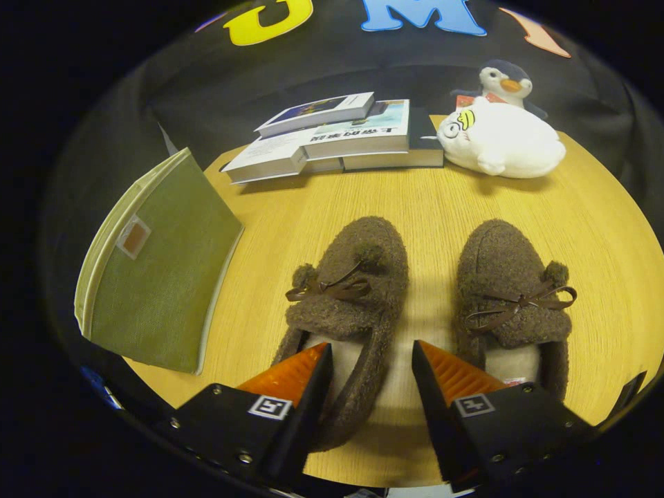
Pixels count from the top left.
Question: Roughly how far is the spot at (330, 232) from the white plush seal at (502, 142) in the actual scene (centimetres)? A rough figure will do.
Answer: approximately 27 centimetres

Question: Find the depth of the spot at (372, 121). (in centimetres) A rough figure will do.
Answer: approximately 33 centimetres

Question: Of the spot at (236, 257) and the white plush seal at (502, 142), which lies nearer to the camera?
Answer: the white plush seal at (502, 142)

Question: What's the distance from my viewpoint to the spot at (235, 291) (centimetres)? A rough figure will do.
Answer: approximately 28 centimetres

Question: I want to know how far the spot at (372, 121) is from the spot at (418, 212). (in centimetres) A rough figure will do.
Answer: approximately 22 centimetres

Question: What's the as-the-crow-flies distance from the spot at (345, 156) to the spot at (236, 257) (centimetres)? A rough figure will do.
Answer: approximately 23 centimetres

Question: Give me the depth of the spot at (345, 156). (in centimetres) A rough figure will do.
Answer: approximately 32 centimetres

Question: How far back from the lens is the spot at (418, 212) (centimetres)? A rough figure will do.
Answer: approximately 26 centimetres

